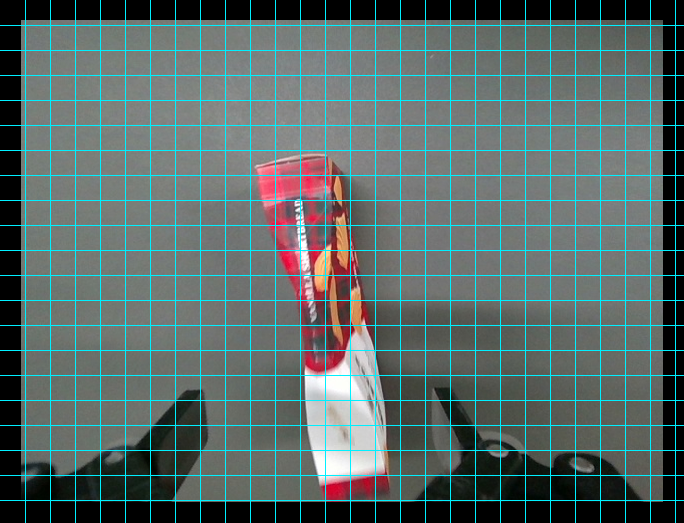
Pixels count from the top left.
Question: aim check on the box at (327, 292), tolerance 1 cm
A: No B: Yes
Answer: A

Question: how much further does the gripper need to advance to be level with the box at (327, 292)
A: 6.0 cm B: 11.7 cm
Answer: A

